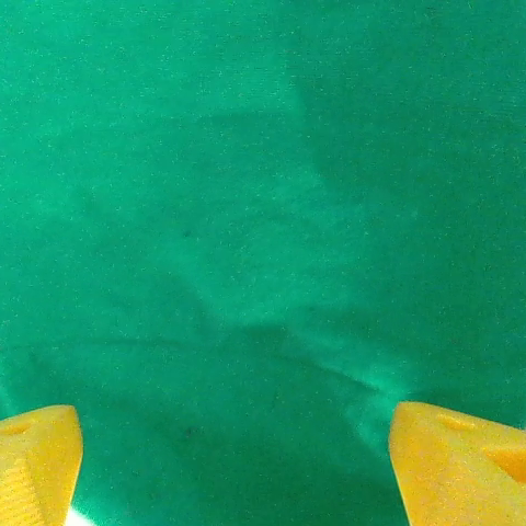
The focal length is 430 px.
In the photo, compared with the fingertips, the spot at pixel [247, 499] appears lower.
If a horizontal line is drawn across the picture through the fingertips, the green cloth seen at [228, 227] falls above it.
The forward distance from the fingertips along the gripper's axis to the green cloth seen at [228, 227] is 6 cm.
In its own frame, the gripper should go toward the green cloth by 0 cm left and 2 cm up.
